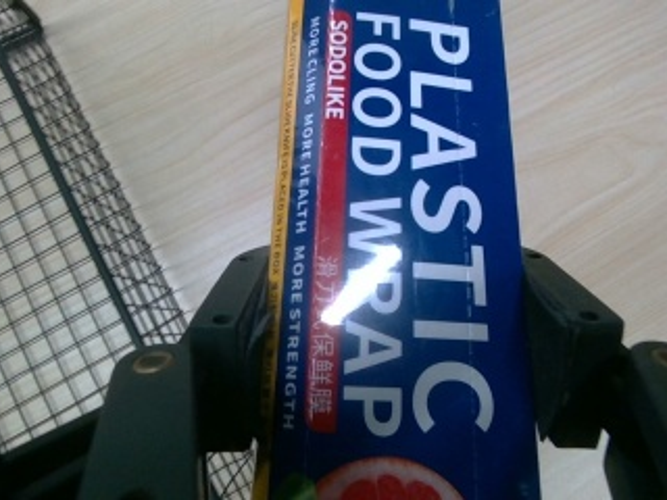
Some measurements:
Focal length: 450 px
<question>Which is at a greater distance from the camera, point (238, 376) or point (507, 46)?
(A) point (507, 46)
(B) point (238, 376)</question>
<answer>(A)</answer>
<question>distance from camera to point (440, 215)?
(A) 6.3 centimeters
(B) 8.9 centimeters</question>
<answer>(B)</answer>
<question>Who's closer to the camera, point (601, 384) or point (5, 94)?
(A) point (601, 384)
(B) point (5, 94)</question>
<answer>(A)</answer>
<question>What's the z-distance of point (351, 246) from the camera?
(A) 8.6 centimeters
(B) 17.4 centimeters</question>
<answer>(A)</answer>
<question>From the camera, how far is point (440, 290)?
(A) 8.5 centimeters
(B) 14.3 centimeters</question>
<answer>(A)</answer>
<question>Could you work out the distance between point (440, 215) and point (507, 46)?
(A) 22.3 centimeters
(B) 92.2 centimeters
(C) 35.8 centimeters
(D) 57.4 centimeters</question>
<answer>(A)</answer>
